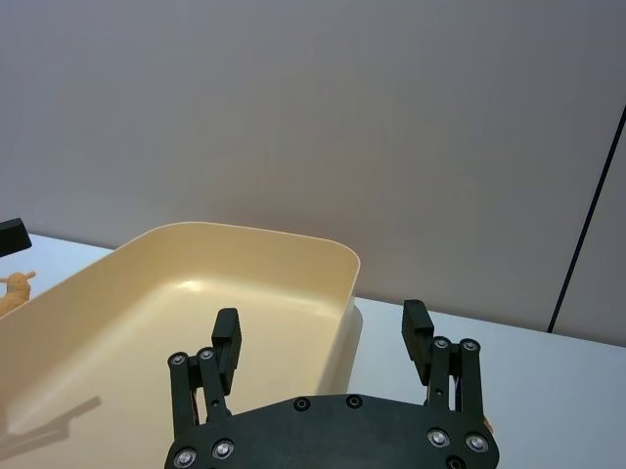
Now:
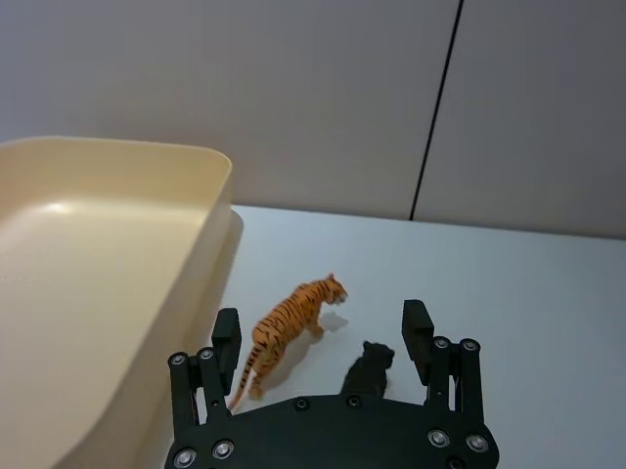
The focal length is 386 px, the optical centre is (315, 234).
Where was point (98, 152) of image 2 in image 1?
[233, 237]
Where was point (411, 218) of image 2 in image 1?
[550, 330]
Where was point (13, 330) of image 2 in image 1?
[145, 412]
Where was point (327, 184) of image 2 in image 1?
[454, 284]
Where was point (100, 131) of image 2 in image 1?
[236, 216]
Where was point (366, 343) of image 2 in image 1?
out of view
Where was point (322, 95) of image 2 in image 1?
[458, 195]
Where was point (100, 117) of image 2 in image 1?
[238, 204]
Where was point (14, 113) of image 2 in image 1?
[169, 197]
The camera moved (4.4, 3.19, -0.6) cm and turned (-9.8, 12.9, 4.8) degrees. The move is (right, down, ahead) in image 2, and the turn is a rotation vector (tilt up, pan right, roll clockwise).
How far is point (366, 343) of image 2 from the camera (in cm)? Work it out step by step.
In image 1: out of view, so can't triangulate
Depth by eye ≈ 31.9 cm
